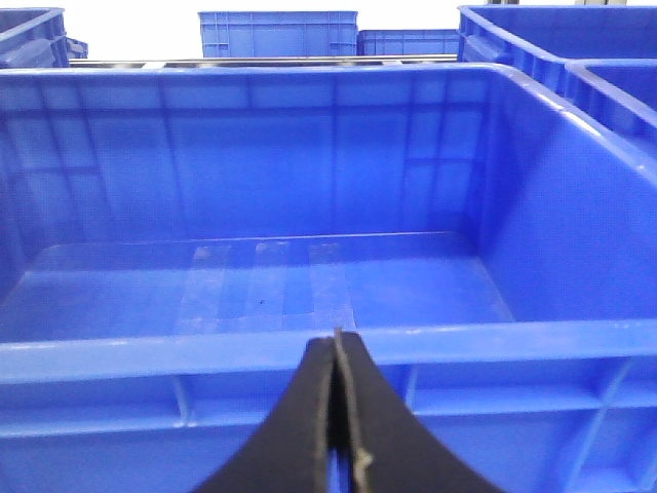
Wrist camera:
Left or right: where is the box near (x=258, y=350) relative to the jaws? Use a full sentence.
To bring the tool in line with the box near (x=258, y=350), nudge it left.
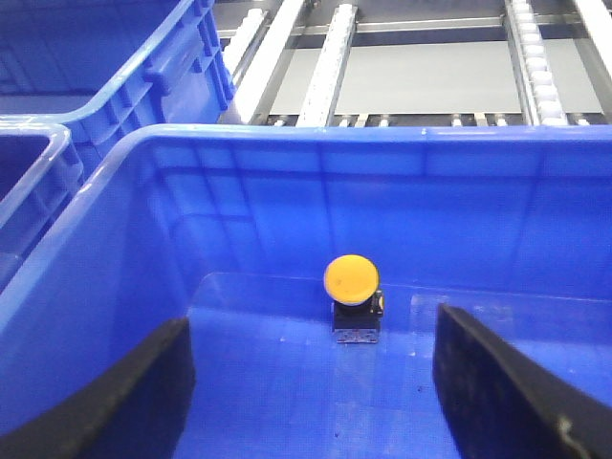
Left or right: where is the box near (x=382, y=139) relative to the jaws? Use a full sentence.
To bring the tool in line with the box near (x=382, y=139), nudge it right.
